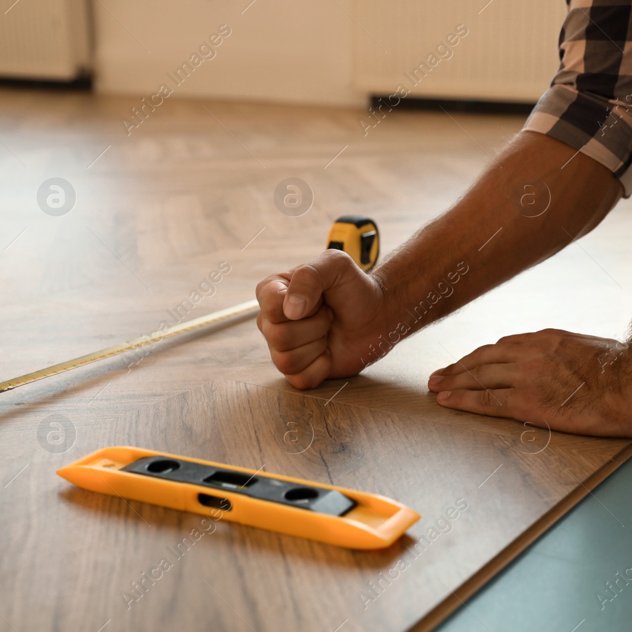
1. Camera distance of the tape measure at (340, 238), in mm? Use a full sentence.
The camera is separated from the tape measure at (340, 238) by 1168mm.
